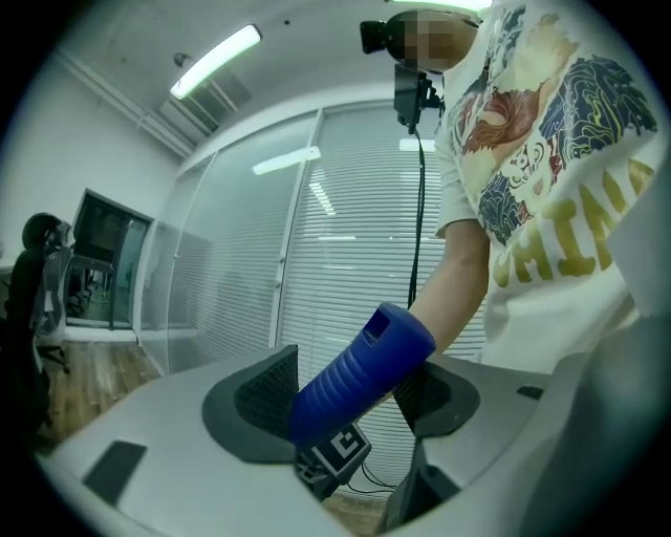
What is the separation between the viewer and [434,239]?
0.597 metres

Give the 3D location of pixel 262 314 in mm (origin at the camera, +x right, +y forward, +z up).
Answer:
(-383, 721, -224)

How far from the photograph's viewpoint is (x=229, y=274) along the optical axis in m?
0.835

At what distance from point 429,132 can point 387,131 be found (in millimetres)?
258

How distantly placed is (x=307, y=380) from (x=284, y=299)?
1.258 feet

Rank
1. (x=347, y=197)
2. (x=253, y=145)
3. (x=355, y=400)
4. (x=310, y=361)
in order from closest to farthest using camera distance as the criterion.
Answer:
1. (x=355, y=400)
2. (x=310, y=361)
3. (x=347, y=197)
4. (x=253, y=145)

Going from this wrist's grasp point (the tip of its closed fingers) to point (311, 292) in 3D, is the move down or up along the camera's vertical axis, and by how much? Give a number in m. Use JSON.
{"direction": "down", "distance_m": 0.050}

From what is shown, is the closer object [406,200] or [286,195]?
[406,200]

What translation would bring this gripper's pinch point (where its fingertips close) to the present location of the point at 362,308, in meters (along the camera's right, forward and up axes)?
(0.080, 0.508, -0.107)

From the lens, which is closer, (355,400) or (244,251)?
(355,400)

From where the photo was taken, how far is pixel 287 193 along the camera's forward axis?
833 millimetres

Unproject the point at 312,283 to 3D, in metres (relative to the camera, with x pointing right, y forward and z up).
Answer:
(-0.121, 0.692, -0.066)

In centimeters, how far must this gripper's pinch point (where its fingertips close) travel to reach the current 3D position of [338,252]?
59.5

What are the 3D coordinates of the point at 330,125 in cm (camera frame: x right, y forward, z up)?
(-6.8, 90.4, 102.8)

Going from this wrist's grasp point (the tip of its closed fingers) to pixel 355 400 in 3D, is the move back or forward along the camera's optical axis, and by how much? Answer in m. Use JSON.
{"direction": "back", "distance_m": 0.053}

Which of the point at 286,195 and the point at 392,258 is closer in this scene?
the point at 392,258

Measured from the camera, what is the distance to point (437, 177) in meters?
0.642

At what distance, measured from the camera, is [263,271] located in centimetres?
76.8

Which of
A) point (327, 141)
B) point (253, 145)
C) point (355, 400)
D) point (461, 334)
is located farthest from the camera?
point (253, 145)

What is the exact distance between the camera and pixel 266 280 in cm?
75.0

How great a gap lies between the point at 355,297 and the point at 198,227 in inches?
55.05

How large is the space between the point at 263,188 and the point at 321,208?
1.568ft

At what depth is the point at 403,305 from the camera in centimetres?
58.0

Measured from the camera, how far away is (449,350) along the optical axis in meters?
0.498

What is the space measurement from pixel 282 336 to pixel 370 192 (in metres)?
0.798

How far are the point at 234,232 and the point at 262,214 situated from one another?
0.240 metres

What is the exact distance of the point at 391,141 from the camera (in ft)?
2.460
